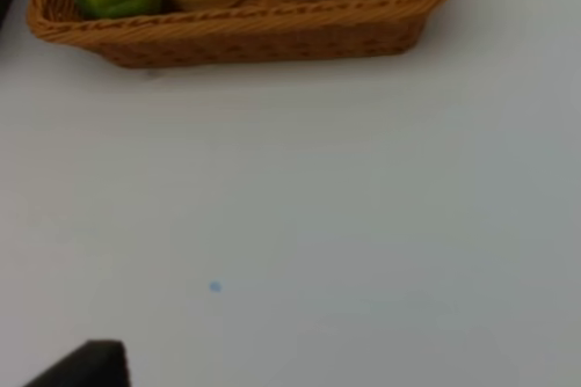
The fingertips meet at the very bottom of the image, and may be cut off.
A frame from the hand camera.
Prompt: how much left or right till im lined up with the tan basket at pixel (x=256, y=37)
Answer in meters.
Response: left 0.081 m

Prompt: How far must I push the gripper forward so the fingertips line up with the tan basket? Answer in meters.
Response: 0.390 m

